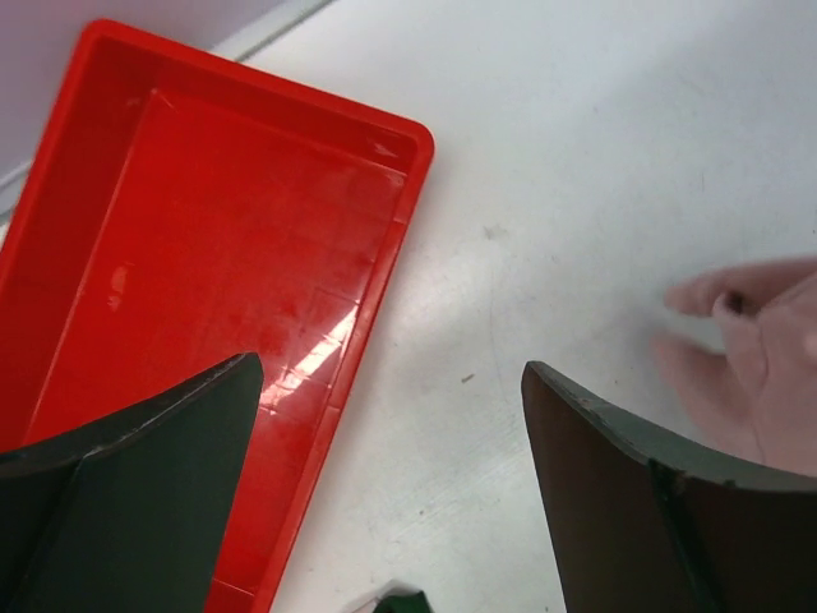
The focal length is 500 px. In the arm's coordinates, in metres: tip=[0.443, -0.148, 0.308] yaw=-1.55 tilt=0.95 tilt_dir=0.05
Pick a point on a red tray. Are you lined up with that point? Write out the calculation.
Red tray: pixel (213, 211)
Where the gripper would land, going straight down: (421, 353)
Offset right in the image ≈ -0.186 m
Offset up in the image ≈ 0.126 m
Image right, in the arm's axes = (cos(yaw), sin(yaw)) = (cos(-1.55), sin(-1.55)) = (0.021, -1.000)
Image up, in the arm's axes = (-sin(yaw), cos(yaw)) = (1.000, 0.021)
Move = offset right · image right + offset up · image up = -0.186 · (0.021, -1.000) + 0.126 · (1.000, 0.021) = (0.122, 0.189) m
Goal = tip + move = (0.443, -0.148) + (0.122, 0.189) = (0.565, 0.041) m
Length of the move = √(0.122² + 0.189²) = 0.225 m
Lined up (within 0.02 m)? 0.225 ≥ 0.02, so no
